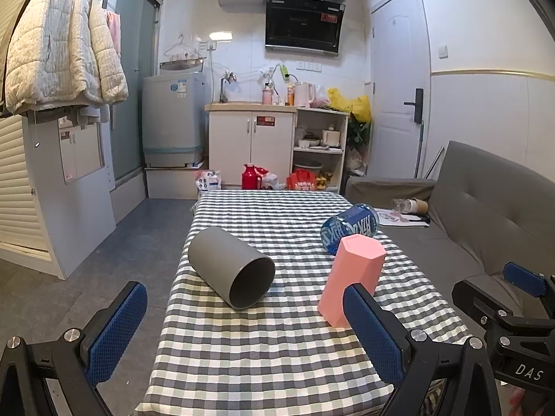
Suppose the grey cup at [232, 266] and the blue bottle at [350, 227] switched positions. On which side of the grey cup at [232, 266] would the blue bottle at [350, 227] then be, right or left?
Left.
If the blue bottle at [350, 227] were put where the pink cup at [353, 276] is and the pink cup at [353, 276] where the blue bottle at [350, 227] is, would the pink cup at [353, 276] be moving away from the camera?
Yes.
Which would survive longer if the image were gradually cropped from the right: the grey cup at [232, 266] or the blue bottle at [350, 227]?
The grey cup.
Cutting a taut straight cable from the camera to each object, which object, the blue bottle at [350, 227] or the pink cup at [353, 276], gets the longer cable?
The blue bottle.
